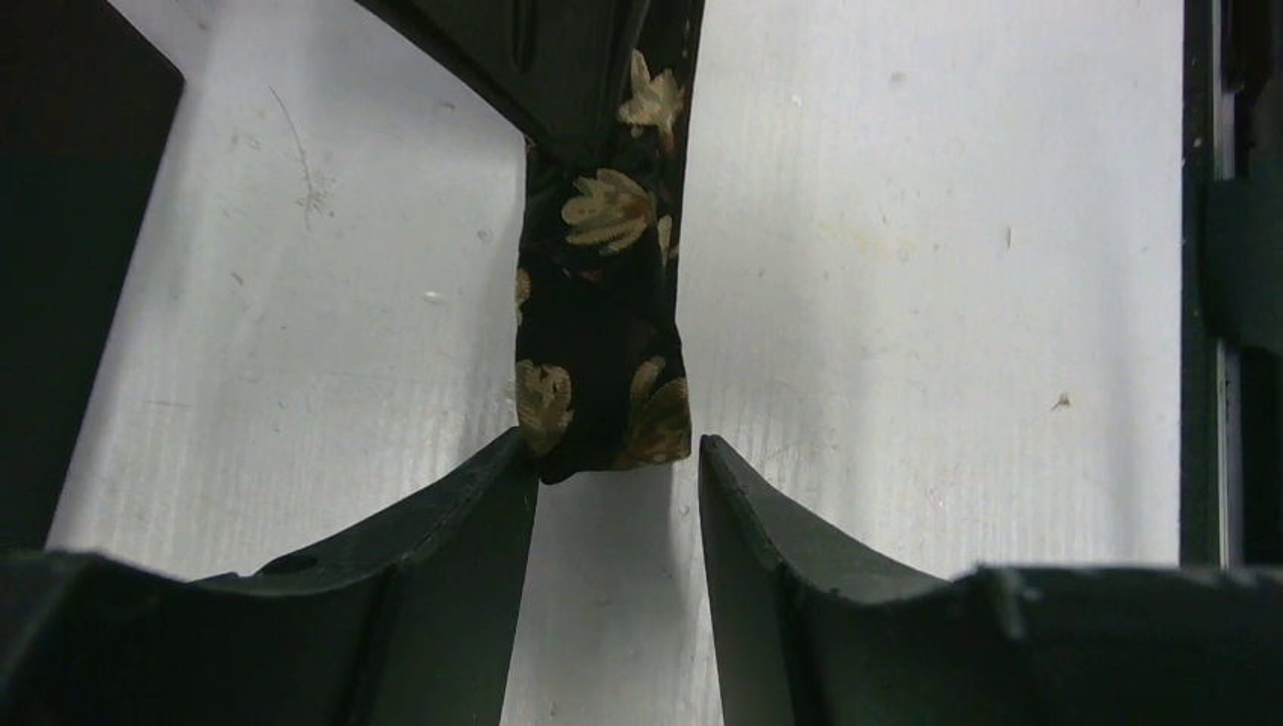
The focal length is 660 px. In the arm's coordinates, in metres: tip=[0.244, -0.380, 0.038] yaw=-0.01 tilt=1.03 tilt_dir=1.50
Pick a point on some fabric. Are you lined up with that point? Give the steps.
Fabric: pixel (602, 392)
Where the gripper would land if lowered straight down: (615, 445)
Error right in the image ~ -0.004 m
Error up in the image ~ 0.011 m
Image right, in the arm's axes = (cos(yaw), sin(yaw)) = (cos(-0.01), sin(-0.01)) = (1.000, -0.010)
Image up, in the arm's axes = (-sin(yaw), cos(yaw)) = (0.010, 1.000)
Move = error right * image right + error up * image up = -0.004 * (1.000, -0.010) + 0.011 * (0.010, 1.000) = (-0.004, 0.011) m
Goal = tip + move = (0.244, -0.380) + (-0.004, 0.011) = (0.240, -0.369) m
Distance to move = sqrt((-0.004)**2 + 0.011**2) = 0.012 m
Lined up (within 0.02 m)? 0.012 < 0.02, so yes
